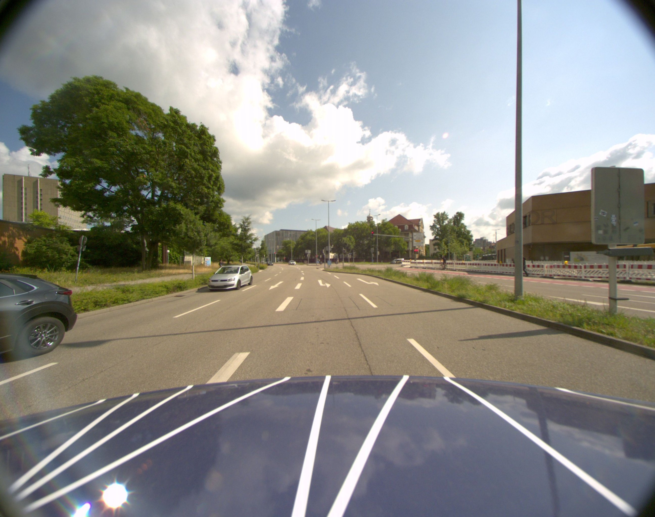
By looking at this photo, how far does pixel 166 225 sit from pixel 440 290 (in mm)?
22226

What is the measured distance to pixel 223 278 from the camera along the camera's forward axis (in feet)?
42.6

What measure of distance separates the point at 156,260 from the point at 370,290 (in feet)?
97.4

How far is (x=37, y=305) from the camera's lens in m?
4.09

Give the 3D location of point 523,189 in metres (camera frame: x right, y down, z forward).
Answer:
(5.92, -2.19, 7.01)

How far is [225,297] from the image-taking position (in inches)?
449

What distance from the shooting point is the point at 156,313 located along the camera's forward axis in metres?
8.14

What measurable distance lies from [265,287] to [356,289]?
619 cm

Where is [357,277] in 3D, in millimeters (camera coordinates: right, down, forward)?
(2531, 1442, 20337)

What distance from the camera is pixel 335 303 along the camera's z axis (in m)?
8.87

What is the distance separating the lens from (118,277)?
18.3 metres

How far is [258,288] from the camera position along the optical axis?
14792mm

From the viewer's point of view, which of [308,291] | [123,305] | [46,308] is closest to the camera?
[46,308]

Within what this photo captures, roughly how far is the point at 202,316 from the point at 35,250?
28054 mm

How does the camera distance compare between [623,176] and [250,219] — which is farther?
[250,219]

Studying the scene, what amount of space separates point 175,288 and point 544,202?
3167cm

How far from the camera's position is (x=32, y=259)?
856 inches

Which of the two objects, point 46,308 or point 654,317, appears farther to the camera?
point 654,317

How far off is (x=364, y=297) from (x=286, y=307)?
341 centimetres

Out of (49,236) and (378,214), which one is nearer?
(49,236)

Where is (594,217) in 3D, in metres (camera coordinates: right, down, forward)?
(5.43, -0.88, 4.71)

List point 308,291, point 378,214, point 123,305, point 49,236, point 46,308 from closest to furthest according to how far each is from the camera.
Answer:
point 46,308
point 123,305
point 308,291
point 49,236
point 378,214

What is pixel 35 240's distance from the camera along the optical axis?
2241 cm
